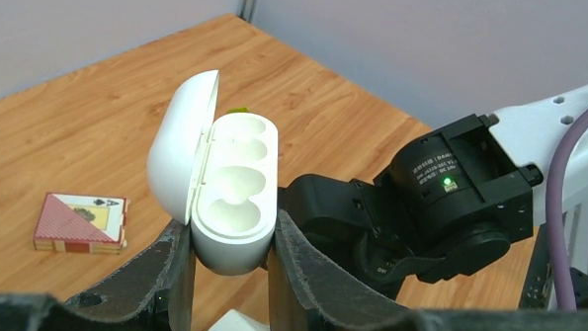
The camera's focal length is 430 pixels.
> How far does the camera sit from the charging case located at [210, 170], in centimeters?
12.5 centimeters
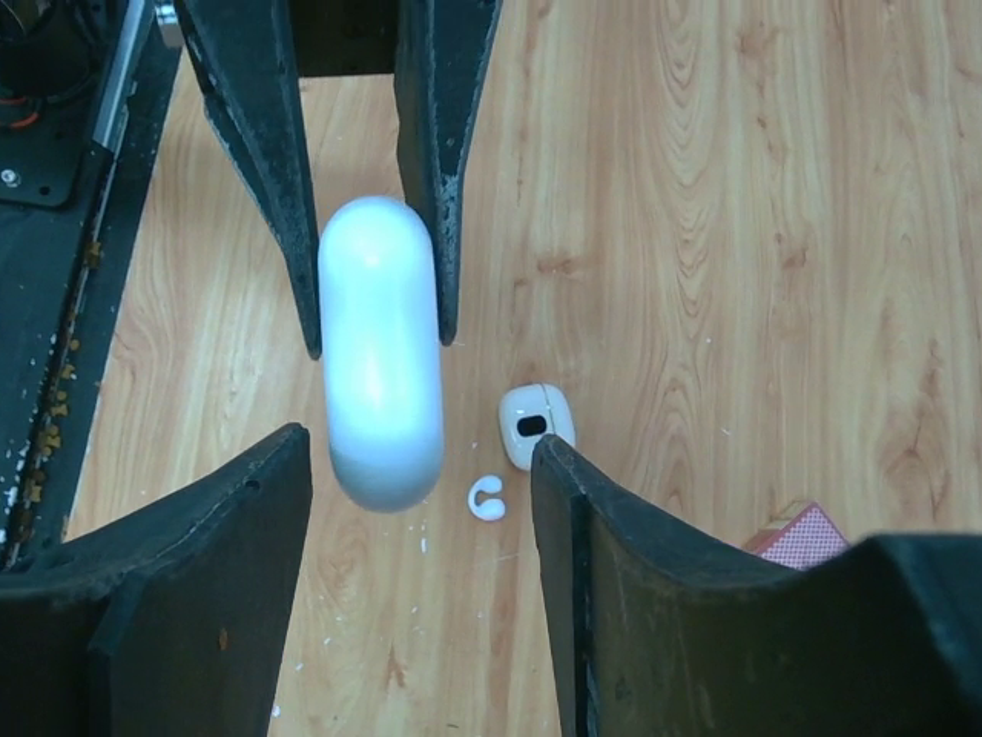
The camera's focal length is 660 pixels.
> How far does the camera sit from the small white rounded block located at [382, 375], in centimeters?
13.0 centimeters
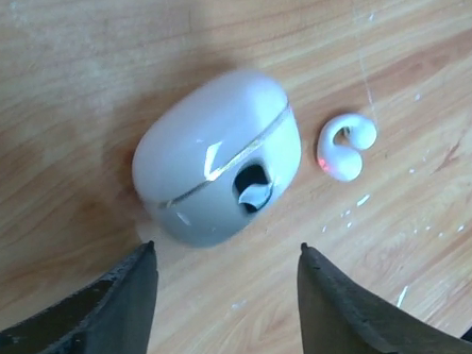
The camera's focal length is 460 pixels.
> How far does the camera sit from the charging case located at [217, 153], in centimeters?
12.4 centimeters
